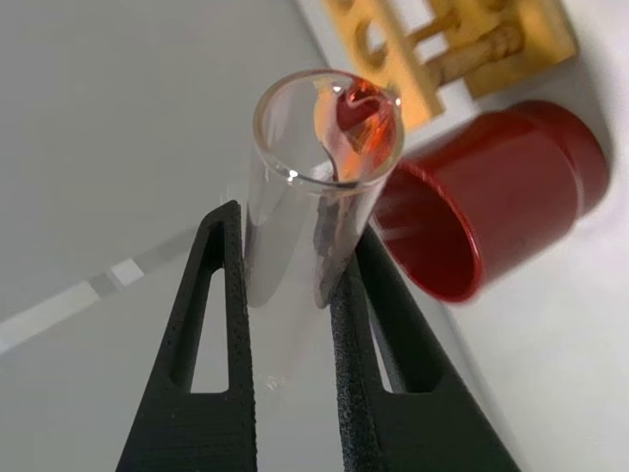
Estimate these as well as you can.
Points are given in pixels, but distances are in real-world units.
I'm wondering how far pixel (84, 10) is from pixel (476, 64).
about 292 mm
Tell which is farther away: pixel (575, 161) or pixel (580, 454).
pixel (580, 454)
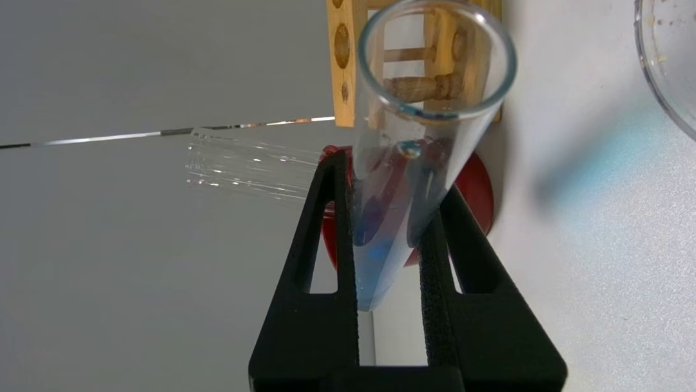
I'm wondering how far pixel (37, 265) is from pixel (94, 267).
about 45 mm
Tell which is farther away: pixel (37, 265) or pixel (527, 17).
pixel (37, 265)
